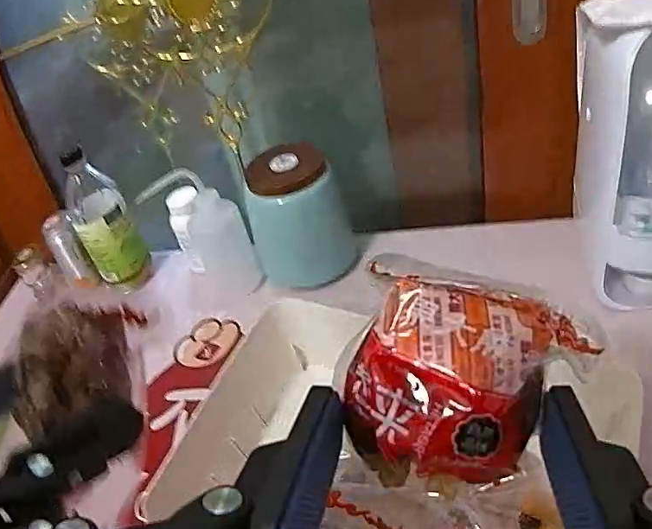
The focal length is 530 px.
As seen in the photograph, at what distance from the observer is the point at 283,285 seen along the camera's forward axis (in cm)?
60.4

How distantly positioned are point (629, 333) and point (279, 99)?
1.493 feet

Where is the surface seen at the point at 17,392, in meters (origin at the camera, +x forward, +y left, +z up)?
(0.168, 0.117, -0.046)

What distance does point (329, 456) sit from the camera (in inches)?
4.08

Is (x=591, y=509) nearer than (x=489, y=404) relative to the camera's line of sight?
Yes

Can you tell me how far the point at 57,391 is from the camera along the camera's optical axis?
0.556ft

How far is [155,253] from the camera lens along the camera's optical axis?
0.715 meters

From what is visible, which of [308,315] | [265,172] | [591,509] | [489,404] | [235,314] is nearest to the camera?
[591,509]

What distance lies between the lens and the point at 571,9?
444 millimetres

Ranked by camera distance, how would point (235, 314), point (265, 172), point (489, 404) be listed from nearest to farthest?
point (489, 404), point (265, 172), point (235, 314)

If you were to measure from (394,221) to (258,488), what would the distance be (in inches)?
24.50

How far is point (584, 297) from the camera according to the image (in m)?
0.494

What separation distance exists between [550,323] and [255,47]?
51.8cm

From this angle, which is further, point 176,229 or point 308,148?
point 176,229

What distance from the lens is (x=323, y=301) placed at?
1.897 ft

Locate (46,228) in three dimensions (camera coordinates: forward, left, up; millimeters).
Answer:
(625, 372, 45)

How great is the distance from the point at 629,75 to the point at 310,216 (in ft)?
1.082

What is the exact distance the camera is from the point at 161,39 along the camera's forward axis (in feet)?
1.805

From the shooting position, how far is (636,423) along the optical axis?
0.298 metres

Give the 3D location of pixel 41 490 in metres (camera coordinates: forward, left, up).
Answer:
(0.119, 0.080, -0.059)

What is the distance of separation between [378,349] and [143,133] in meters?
0.627

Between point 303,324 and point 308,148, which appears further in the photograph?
point 308,148

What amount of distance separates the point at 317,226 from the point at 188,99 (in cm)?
23.2
